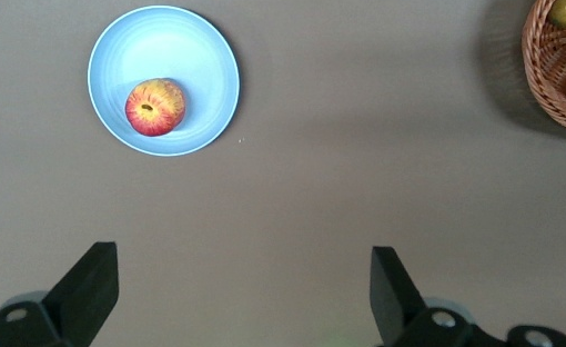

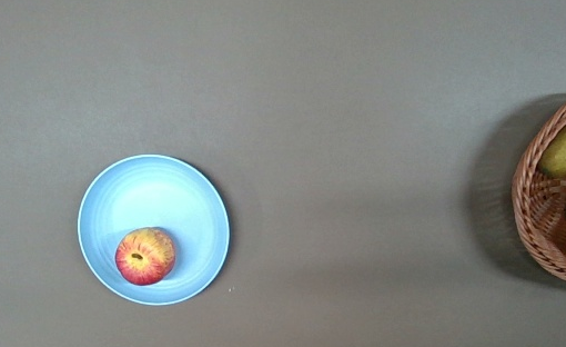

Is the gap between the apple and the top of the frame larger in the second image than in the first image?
yes

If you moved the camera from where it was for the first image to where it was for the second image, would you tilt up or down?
up

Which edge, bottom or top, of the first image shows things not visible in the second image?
bottom

